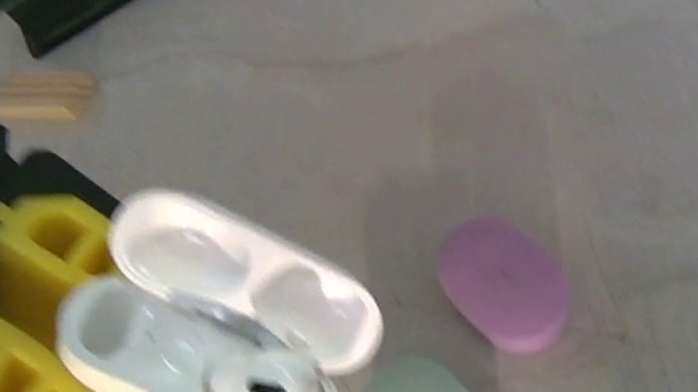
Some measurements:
**If the closed purple case at x=502, y=280 slid sideways at a constant speed, which way, left or right, would get it out of the photo later?**
left

**To make the centring error on the closed purple case at x=502, y=280 worse, should the camera be rotated left or right?**
left

